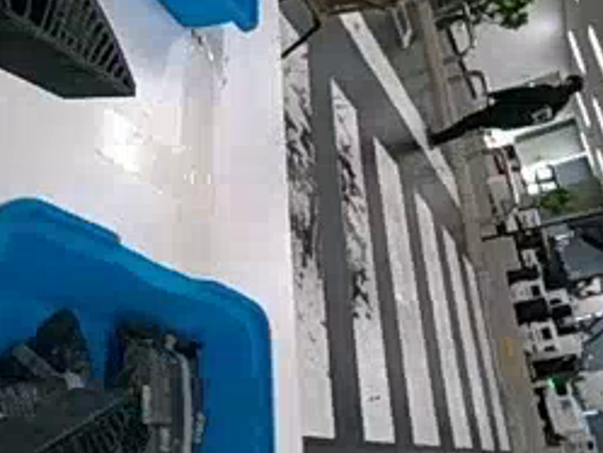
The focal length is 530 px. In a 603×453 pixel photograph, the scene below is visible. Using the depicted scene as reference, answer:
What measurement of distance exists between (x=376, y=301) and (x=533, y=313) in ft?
22.49

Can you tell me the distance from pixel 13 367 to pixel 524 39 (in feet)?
28.20

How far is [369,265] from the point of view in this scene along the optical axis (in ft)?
10.50

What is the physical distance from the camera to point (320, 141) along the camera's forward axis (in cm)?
302.9

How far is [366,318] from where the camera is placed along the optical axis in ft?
9.64

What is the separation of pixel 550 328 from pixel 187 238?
9.56 metres

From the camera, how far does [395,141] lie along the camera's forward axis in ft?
15.31

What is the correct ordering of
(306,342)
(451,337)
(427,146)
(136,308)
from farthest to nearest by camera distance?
1. (427,146)
2. (451,337)
3. (306,342)
4. (136,308)

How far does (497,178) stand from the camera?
25.403ft

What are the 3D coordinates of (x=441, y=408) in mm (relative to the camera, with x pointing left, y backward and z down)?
(-1031, -3765, 1331)

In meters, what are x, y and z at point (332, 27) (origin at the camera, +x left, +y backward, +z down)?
(-0.240, -3.940, -1.479)

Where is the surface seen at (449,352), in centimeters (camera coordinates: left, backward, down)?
(-126.2, -439.8, 107.5)

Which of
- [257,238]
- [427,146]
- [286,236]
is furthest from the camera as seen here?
[427,146]

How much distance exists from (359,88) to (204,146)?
3723 mm

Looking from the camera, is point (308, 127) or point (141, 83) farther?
point (308, 127)

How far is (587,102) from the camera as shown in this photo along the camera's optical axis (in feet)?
25.22

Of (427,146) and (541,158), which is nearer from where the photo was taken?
(427,146)

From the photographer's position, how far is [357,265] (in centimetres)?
300.7

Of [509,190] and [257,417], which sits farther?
[509,190]

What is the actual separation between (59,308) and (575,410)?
971.6cm

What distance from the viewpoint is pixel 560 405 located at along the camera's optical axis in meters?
8.32

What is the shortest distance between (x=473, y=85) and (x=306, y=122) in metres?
5.94

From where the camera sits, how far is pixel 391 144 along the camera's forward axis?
14.843ft
